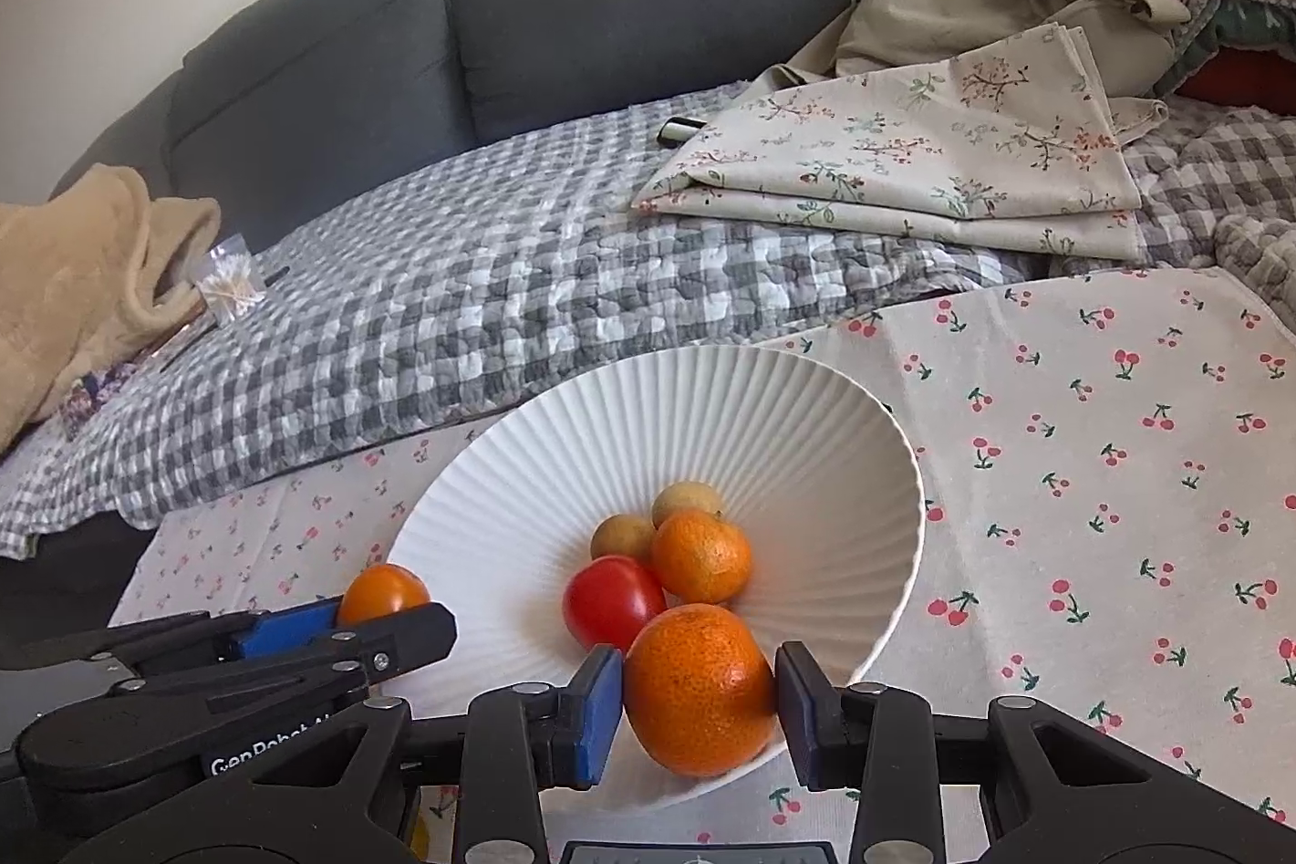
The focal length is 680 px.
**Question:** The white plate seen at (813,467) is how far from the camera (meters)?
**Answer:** 0.261 meters

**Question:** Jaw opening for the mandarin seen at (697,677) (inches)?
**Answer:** 1.2 inches

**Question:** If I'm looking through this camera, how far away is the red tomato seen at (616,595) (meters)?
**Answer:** 0.234 meters

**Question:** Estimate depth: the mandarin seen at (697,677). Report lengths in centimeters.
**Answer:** 12.9 centimeters

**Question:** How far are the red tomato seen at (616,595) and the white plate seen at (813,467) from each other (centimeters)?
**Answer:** 9.0 centimeters

